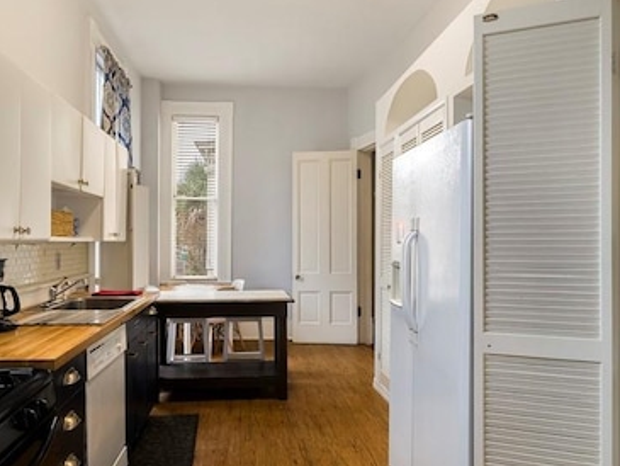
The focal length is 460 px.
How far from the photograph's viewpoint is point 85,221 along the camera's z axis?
3.02 metres

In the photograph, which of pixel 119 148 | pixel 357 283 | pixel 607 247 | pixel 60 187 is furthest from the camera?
pixel 357 283

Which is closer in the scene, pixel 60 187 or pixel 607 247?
pixel 607 247

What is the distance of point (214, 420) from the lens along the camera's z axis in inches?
125

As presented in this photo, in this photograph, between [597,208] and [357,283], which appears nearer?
[597,208]

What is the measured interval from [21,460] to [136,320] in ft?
5.04

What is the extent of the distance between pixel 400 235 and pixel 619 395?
1.15 metres

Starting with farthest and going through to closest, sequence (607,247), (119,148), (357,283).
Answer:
1. (357,283)
2. (119,148)
3. (607,247)

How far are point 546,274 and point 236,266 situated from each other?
14.6 feet

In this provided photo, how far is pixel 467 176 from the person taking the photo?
68.2 inches

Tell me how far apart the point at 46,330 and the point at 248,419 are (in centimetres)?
179

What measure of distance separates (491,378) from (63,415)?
154 cm

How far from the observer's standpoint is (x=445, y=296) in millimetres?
1865

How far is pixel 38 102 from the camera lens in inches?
77.5

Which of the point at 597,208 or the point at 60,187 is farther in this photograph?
the point at 60,187

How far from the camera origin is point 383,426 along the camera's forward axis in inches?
126

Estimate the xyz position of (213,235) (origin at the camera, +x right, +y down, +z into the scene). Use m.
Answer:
(-1.26, 0.04, 5.71)

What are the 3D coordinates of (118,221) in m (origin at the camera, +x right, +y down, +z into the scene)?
(-1.54, -0.08, 3.49)

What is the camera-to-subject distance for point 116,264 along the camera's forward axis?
4.04 metres

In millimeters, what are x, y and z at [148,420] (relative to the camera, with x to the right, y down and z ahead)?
(-1143, 1322, 3078)

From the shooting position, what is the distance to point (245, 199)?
5764mm

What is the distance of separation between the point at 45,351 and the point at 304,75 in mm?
4662

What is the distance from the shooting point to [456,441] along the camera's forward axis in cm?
178
